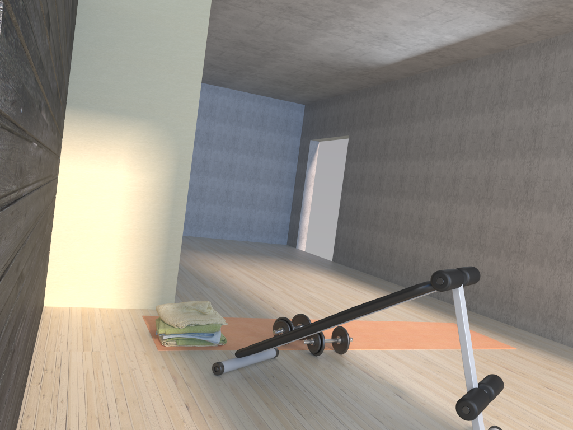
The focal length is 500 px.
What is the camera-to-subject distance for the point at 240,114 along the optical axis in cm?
921

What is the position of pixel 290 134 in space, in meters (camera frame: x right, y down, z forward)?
(0.07, -1.57, 9.64)

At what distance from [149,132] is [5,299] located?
2.75m

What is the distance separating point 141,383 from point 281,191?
24.5 feet

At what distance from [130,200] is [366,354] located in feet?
6.37

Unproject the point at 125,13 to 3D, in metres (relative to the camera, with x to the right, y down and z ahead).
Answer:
(-1.11, -1.39, 3.41)

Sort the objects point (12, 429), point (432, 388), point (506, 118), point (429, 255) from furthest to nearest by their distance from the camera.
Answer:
point (429, 255)
point (506, 118)
point (432, 388)
point (12, 429)

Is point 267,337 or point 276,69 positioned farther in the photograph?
point 276,69

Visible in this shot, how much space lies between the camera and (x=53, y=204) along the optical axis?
300 centimetres

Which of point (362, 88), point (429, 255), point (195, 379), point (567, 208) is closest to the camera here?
point (195, 379)

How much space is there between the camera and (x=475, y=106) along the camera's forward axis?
5512mm

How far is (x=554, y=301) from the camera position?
4387 mm

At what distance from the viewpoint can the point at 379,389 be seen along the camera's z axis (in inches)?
104

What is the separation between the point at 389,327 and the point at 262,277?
1945 millimetres

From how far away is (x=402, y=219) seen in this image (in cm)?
650

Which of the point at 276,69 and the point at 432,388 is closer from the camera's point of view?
the point at 432,388

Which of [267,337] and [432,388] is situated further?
[267,337]

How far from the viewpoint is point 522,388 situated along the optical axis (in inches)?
116

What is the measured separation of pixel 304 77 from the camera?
296 inches

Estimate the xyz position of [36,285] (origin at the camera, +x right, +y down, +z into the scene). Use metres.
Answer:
(-1.02, 0.29, 2.02)

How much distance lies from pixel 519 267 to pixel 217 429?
3760 millimetres

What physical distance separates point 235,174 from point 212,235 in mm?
1214

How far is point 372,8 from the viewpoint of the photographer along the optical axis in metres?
4.55
